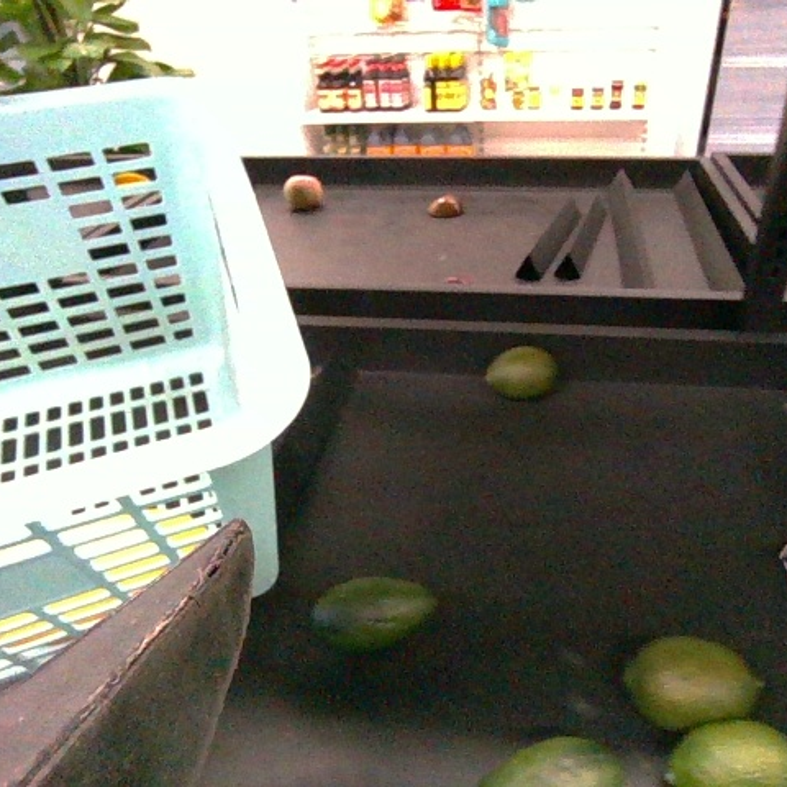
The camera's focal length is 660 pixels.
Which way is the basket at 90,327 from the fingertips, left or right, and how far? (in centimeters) 25.7 cm to the left
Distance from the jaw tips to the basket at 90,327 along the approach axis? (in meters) 0.317 m
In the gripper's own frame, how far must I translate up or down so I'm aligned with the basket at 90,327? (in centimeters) 10.1 cm down
